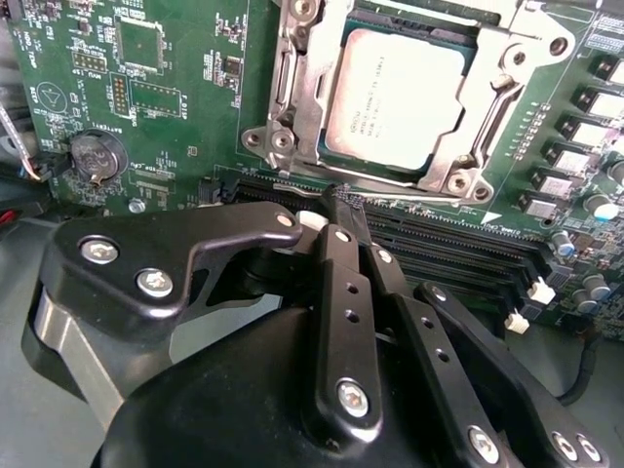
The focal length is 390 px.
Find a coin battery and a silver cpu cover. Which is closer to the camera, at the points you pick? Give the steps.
Coin battery: at (93, 157), depth ≈ 16.3 cm
Silver cpu cover: at (493, 112), depth ≈ 13.2 cm
Depths: 13.2 < 16.3
Closer: silver cpu cover
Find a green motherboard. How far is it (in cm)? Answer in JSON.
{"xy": [176, 107], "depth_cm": 15.1}
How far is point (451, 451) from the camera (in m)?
0.064
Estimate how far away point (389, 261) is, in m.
0.127
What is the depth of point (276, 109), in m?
0.141
